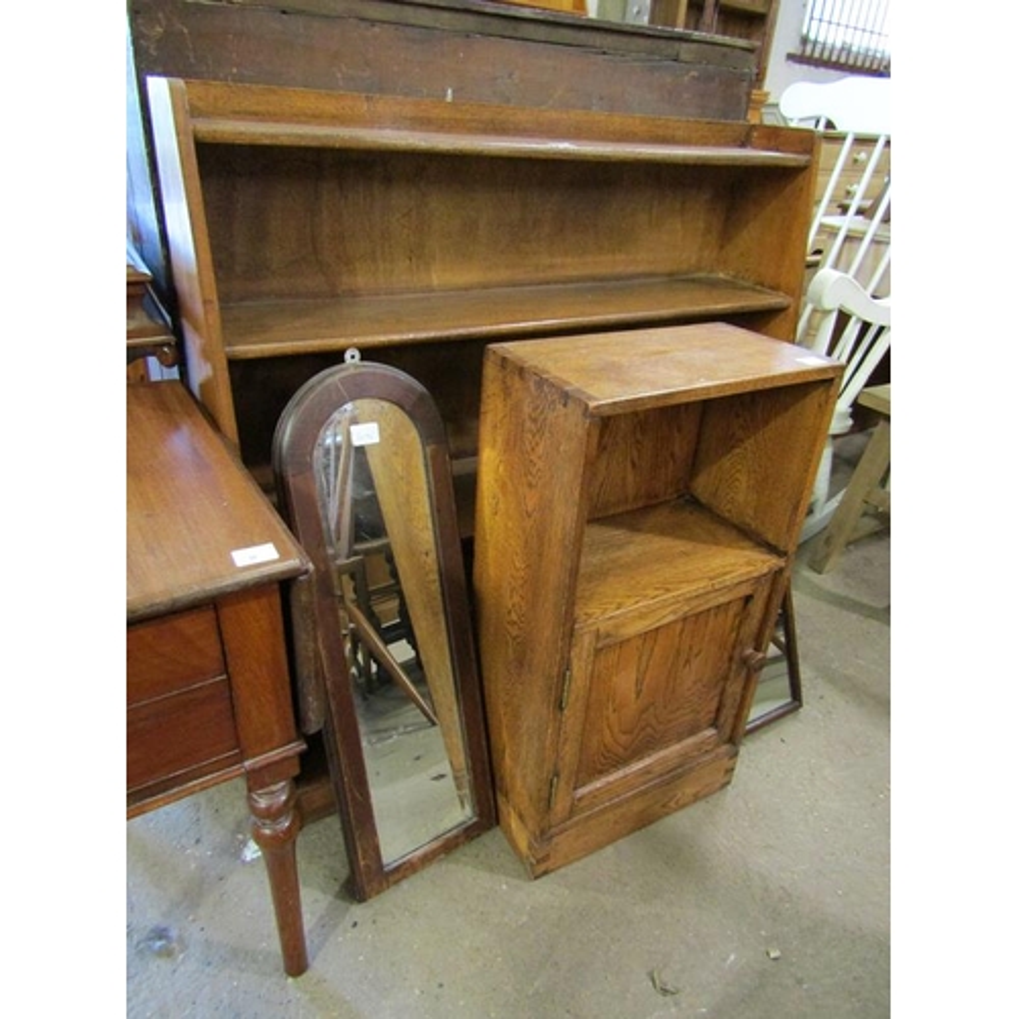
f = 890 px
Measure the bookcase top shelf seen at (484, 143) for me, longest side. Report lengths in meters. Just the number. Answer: 1.02
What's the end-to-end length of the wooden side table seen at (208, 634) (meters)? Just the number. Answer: 0.86
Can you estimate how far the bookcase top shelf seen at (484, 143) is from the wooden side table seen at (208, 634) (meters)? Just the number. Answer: 0.94
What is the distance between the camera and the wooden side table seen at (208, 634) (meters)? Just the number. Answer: 1.21
